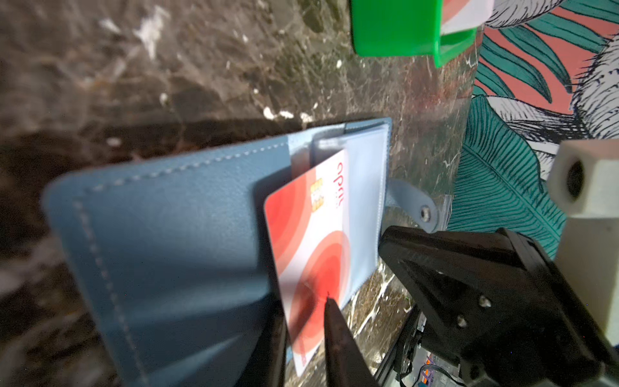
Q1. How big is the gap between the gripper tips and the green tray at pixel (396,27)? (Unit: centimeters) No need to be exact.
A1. 12

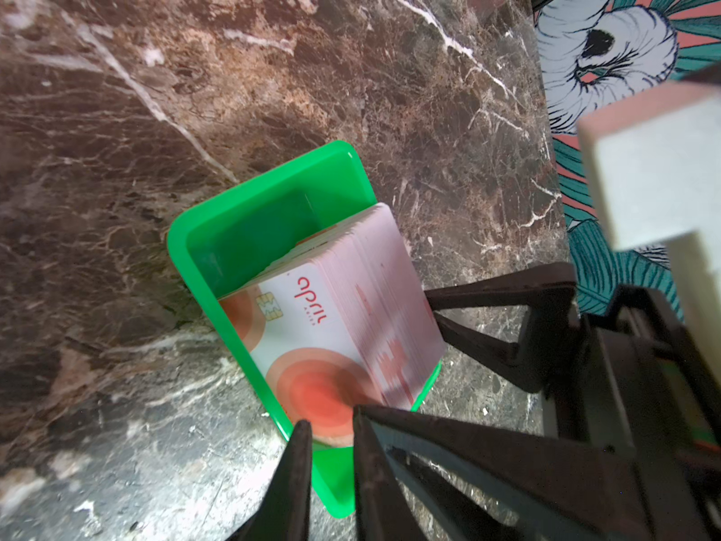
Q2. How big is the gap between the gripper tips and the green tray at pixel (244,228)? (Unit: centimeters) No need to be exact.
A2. 10

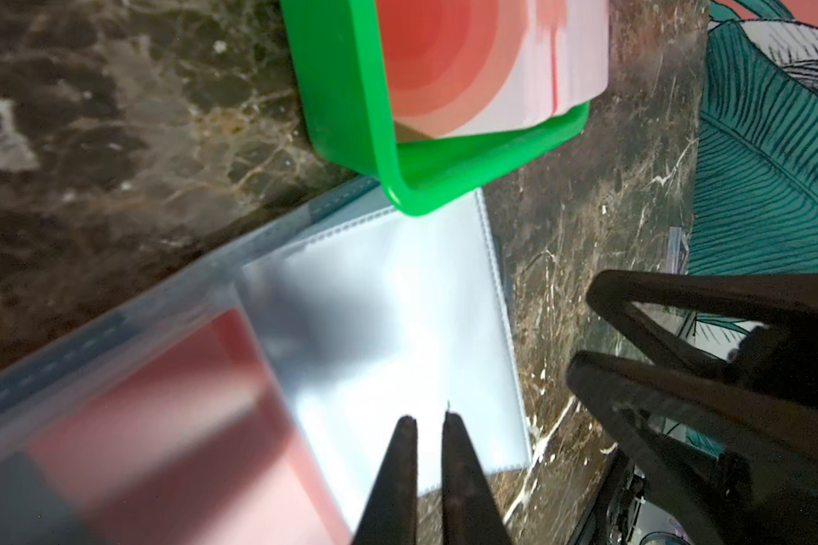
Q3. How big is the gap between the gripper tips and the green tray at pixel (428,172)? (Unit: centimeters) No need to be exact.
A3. 6

